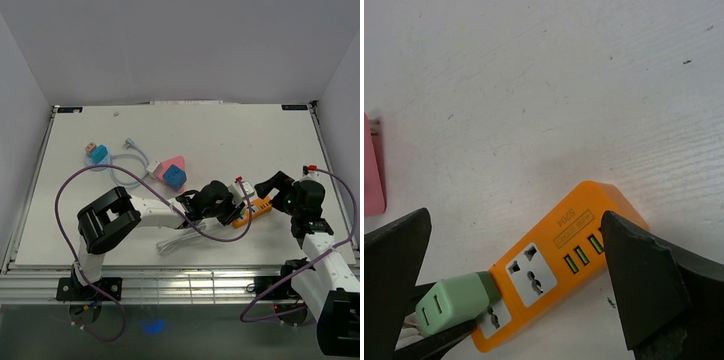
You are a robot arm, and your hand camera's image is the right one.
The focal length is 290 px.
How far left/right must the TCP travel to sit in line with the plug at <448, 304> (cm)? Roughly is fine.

left 4 centimeters

